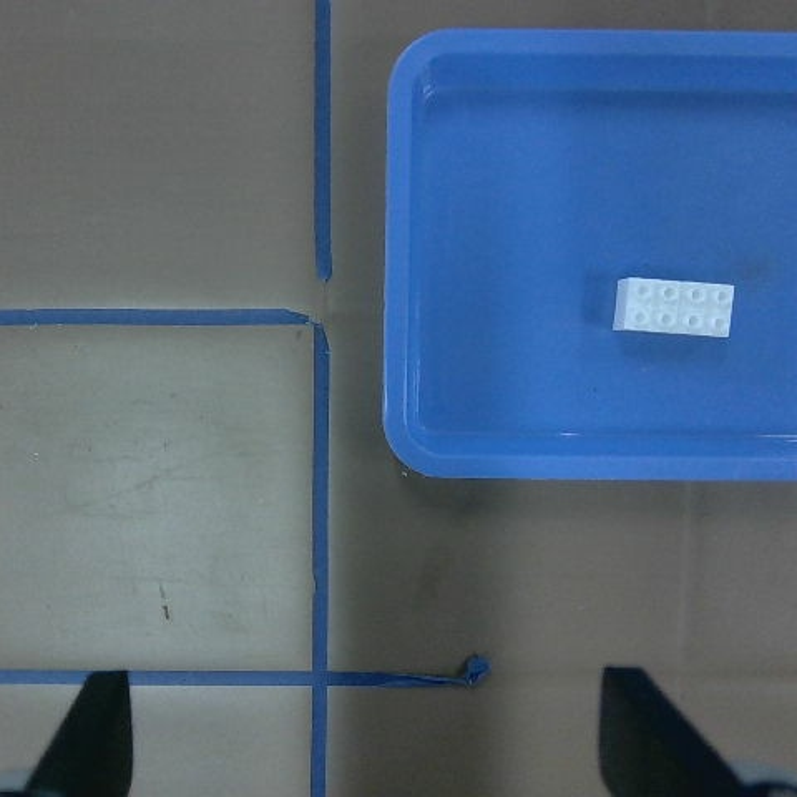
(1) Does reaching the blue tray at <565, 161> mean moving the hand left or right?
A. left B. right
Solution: B.
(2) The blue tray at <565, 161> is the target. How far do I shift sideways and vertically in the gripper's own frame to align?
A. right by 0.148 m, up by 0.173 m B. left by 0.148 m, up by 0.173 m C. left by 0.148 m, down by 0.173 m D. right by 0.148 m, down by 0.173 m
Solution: A.
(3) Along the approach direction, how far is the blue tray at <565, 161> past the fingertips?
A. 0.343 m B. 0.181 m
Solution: A.
